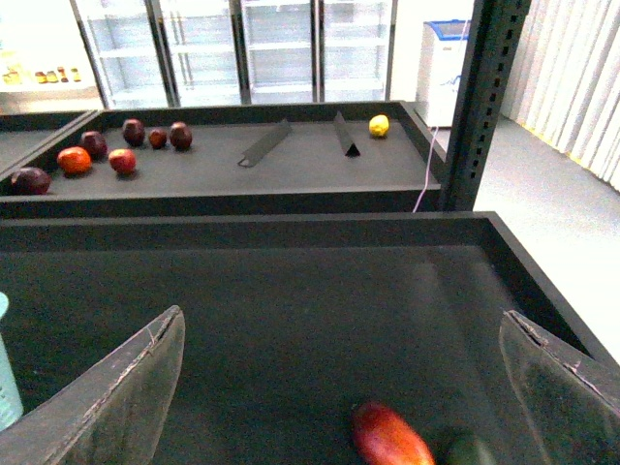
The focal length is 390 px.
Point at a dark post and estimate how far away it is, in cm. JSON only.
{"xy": [484, 97], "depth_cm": 67.8}
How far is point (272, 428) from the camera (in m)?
0.481
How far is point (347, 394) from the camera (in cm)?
51.9
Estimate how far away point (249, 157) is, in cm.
120.3
